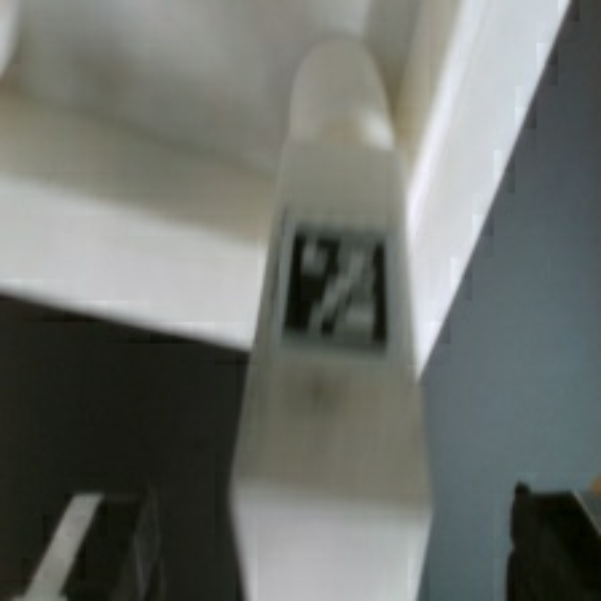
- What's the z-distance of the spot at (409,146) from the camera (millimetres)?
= 131
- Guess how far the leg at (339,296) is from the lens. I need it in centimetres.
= 8.8
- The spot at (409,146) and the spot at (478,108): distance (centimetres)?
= 2.0
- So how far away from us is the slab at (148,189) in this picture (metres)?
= 0.134
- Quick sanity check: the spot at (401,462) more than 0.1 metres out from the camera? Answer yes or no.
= No
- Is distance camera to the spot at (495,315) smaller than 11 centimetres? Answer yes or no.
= No
